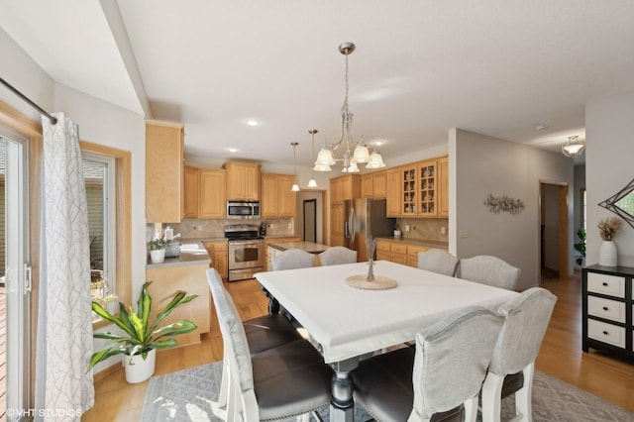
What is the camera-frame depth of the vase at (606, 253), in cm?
262.1
